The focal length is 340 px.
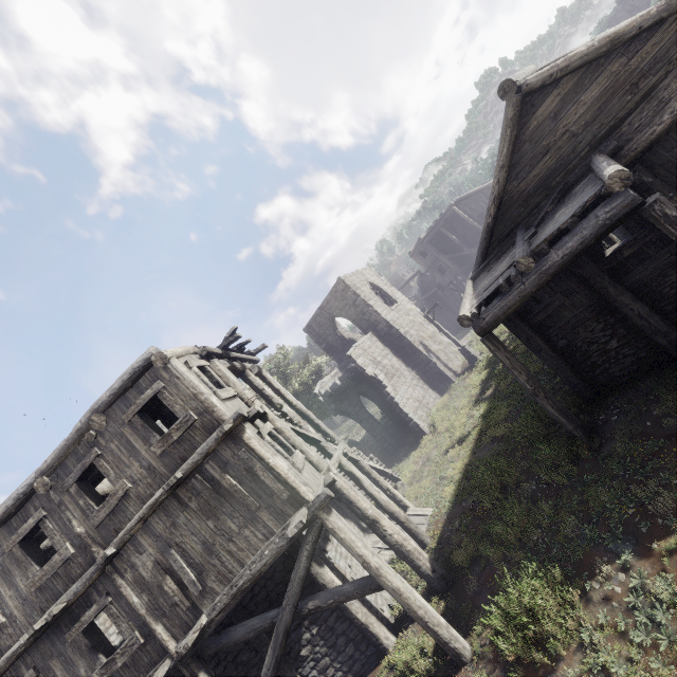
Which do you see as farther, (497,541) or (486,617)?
(497,541)

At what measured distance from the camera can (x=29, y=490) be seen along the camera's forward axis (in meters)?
8.77

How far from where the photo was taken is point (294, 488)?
320 inches

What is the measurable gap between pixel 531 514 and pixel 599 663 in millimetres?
3382

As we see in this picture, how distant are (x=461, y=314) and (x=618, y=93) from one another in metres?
5.99

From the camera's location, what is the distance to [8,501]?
28.8ft

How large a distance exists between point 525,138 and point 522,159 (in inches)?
19.5

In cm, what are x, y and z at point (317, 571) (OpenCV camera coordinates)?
(-60, 676, 980)

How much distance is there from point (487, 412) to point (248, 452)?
41.3 ft

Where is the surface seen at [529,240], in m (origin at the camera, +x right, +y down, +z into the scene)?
(5.03, -2.58, 8.91)

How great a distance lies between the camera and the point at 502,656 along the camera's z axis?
6.68 meters

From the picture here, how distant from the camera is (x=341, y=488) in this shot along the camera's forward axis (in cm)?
1012

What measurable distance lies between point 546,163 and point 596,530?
882 cm

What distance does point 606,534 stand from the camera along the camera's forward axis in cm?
685

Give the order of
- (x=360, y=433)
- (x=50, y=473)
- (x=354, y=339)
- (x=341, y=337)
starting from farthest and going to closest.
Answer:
(x=360, y=433) > (x=354, y=339) > (x=341, y=337) > (x=50, y=473)

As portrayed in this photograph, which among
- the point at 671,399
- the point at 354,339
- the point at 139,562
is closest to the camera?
the point at 671,399

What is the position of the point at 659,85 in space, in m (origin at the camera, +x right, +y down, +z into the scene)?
(6.96, -5.49, 7.34)

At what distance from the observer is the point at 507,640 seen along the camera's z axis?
252 inches

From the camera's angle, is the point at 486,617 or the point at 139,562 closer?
the point at 486,617

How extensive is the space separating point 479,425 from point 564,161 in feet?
36.8

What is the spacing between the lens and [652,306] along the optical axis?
29.2ft

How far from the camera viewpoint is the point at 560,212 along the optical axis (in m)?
8.38

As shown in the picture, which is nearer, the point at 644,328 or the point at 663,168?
the point at 663,168
